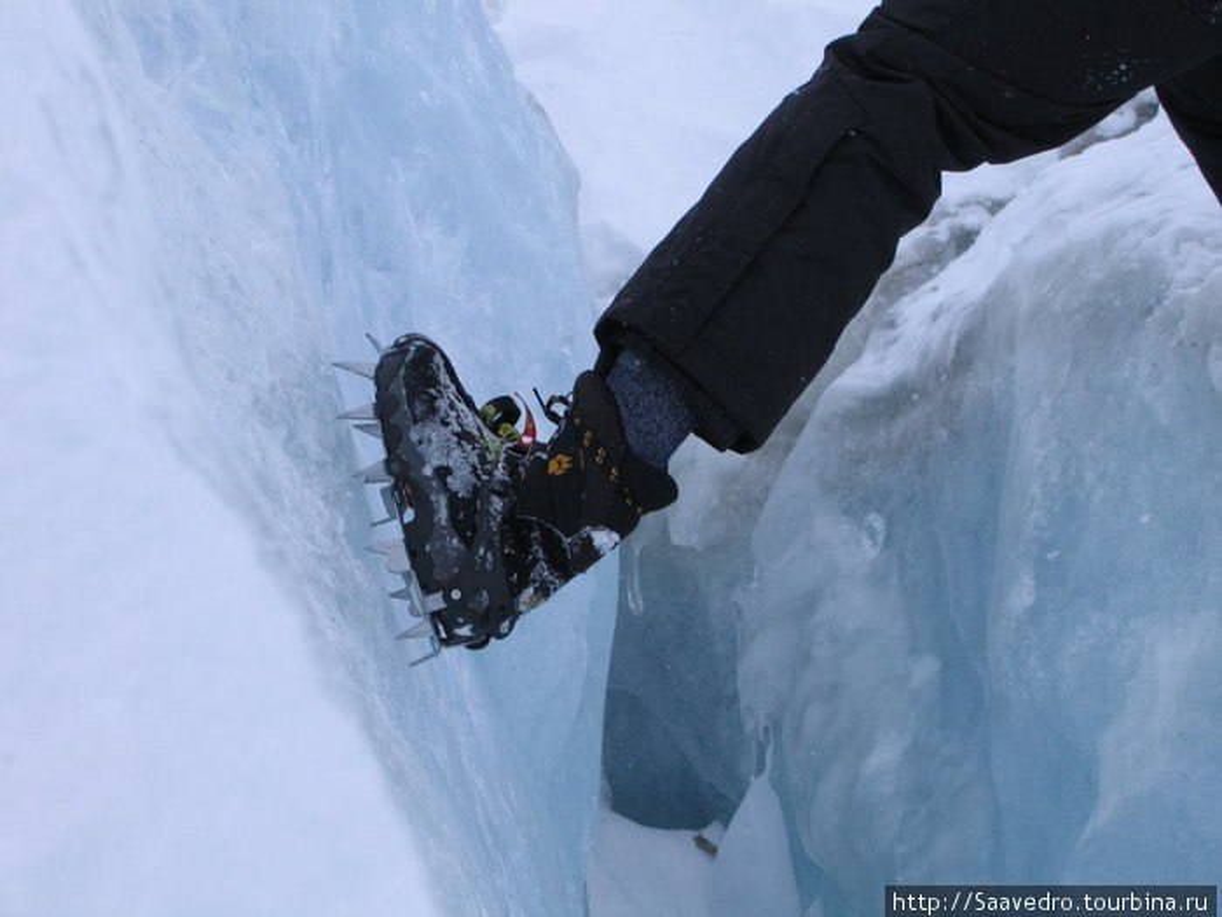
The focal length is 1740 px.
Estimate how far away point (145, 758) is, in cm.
108.4
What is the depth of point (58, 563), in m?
1.127
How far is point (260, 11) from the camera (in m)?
1.960
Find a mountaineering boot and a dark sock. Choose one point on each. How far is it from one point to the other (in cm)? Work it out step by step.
Mountaineering boot: at (503, 491), depth ≈ 165.1 cm
Dark sock: at (650, 406), depth ≈ 154.5 cm
Offset in the image plane ≈ 15.8 cm
Depth offset = 165.1 - 154.5 = 10.6 cm
Total distance = √(offset in the image plane² + depth offset²) = √(15.8² + 10.6²) = 19.0 cm
